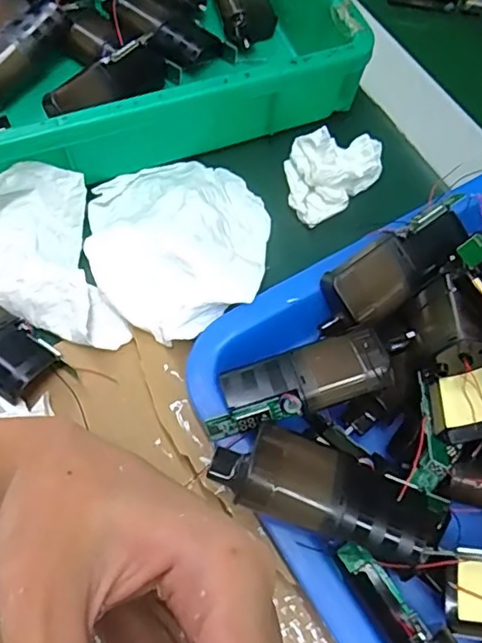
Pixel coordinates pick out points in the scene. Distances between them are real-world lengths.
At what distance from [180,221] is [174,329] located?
62mm

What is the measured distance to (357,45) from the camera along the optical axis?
325mm

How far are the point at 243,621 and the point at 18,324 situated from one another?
215mm

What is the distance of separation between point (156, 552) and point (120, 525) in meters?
0.013

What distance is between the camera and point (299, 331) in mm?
289

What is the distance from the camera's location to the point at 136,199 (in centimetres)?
34.7

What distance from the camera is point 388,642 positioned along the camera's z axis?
8.82 inches

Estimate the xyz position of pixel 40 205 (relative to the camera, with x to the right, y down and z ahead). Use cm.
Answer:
(-11.6, -6.7, 32.9)

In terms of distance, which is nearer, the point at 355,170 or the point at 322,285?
the point at 322,285

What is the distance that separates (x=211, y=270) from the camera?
11.73 inches

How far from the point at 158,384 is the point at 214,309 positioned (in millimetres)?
48

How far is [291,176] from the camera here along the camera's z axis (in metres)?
0.348

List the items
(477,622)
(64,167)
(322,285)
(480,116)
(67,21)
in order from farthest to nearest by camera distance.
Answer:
(480,116) → (67,21) → (64,167) → (322,285) → (477,622)

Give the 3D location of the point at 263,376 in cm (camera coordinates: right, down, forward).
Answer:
(1.0, 2.6, 26.9)

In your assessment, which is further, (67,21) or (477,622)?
(67,21)

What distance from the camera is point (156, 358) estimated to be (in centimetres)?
29.3

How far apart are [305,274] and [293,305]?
18 mm

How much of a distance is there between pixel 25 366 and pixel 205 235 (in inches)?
4.45

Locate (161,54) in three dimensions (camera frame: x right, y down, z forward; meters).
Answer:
(-0.054, -0.181, 0.389)

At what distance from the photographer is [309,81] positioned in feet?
1.078

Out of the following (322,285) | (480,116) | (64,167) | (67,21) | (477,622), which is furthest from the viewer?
(480,116)

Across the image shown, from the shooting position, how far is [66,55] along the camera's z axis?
0.384 metres

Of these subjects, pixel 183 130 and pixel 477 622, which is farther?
pixel 183 130
